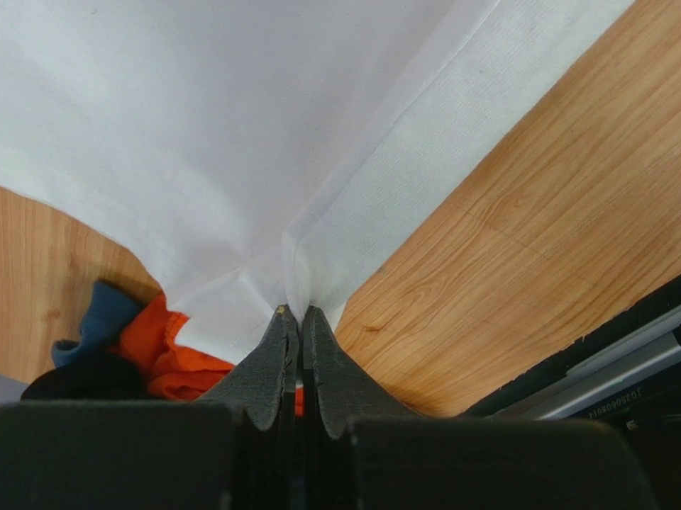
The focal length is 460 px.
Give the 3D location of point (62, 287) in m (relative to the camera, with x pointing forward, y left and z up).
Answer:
(0.255, 0.162, -0.019)

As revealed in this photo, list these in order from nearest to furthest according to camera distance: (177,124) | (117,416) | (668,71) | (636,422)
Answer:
(117,416), (668,71), (177,124), (636,422)

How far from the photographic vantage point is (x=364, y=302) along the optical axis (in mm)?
237

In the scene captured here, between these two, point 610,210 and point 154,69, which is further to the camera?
point 610,210

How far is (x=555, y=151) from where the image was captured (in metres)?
0.173

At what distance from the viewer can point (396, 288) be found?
22.8 centimetres

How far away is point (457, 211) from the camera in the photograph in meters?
0.194

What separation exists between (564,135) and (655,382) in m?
0.160

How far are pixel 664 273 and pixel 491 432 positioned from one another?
8.49 inches

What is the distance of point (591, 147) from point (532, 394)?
0.188m

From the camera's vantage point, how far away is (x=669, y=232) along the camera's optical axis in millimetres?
192

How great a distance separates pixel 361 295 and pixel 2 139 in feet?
0.583

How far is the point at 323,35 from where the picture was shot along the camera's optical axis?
15.0 cm

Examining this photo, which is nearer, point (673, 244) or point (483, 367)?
point (673, 244)

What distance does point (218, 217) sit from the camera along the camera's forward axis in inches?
8.10

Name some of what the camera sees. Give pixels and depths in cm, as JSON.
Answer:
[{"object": "orange t-shirt", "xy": [164, 356], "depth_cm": 23.4}]

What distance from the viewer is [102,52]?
6.27 inches

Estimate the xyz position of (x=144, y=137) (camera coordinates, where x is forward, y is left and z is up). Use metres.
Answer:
(0.182, 0.080, 0.048)
